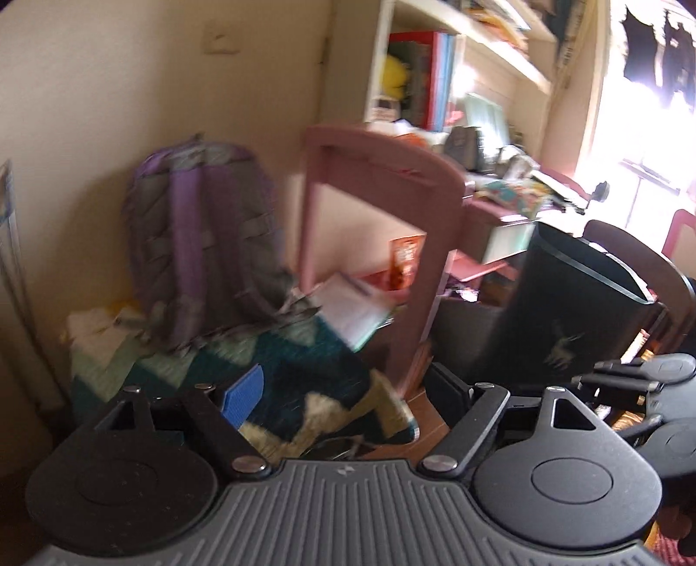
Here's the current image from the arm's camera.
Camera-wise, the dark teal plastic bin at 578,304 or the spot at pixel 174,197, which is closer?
The dark teal plastic bin at 578,304.
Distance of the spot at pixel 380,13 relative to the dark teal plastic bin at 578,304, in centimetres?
69.7 cm.
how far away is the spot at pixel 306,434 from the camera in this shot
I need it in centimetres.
55.2 cm.
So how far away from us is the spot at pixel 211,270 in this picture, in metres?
0.632 m.
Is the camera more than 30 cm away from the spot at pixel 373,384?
Yes.
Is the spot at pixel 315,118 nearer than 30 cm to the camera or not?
No.
